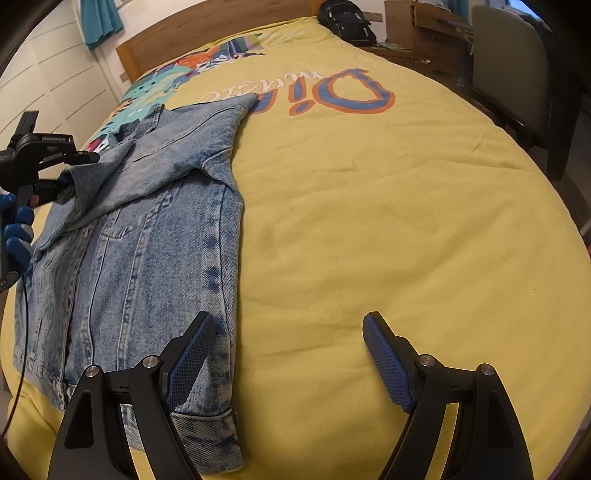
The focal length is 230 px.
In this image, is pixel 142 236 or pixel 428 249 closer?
pixel 428 249

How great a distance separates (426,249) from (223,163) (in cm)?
19.5

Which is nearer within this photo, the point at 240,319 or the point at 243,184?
the point at 240,319

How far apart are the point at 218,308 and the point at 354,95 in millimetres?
335

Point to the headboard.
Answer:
(207, 40)

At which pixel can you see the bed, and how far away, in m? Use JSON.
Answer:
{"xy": [369, 221], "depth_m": 0.154}

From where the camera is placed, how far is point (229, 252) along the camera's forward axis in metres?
0.150

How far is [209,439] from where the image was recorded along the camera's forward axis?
0.275 ft

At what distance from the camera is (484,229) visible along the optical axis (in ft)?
0.435

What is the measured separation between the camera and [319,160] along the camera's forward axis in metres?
0.195

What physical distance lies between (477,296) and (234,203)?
0.633ft

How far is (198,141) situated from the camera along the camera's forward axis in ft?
0.788

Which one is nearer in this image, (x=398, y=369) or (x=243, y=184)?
(x=398, y=369)

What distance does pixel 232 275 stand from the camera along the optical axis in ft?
0.469

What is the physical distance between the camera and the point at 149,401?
0.050 metres

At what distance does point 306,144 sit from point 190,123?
200 millimetres

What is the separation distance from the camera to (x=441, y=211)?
0.147m

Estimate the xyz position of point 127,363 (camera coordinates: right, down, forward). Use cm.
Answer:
(-12.6, 8.6, 12.6)

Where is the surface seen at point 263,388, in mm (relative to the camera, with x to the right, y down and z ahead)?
(-16, 78, 113)
